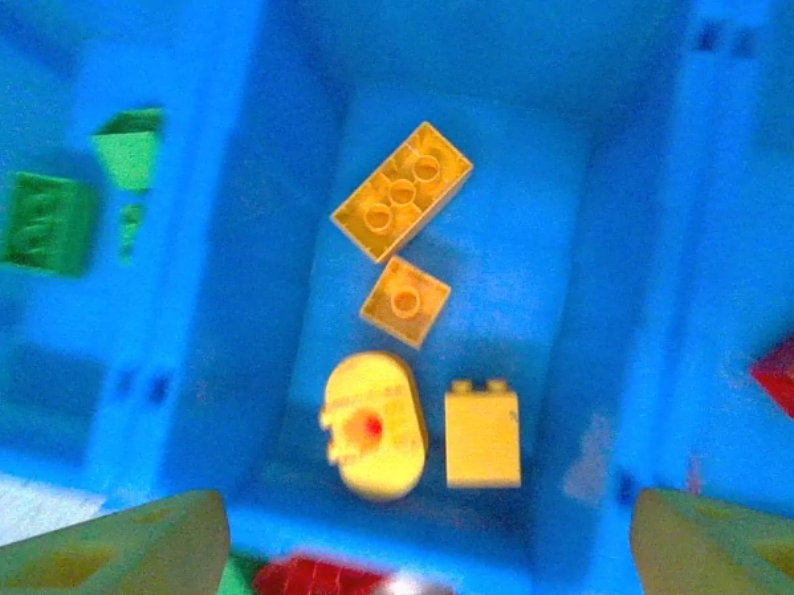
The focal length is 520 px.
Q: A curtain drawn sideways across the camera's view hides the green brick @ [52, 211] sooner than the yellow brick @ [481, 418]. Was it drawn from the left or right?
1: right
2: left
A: 2: left
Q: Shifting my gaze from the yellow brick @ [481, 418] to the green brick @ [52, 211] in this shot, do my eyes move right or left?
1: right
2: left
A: 2: left
